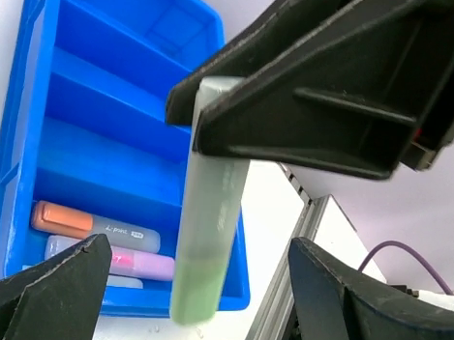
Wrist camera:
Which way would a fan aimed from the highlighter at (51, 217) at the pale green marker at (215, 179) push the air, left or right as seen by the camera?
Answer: right
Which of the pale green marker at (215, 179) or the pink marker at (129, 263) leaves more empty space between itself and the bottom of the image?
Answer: the pale green marker
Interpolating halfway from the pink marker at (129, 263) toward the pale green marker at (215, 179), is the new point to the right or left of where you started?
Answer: right
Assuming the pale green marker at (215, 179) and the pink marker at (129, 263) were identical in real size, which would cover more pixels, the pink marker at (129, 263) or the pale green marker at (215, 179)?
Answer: the pale green marker
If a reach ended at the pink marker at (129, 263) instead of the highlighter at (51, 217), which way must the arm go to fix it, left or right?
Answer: left
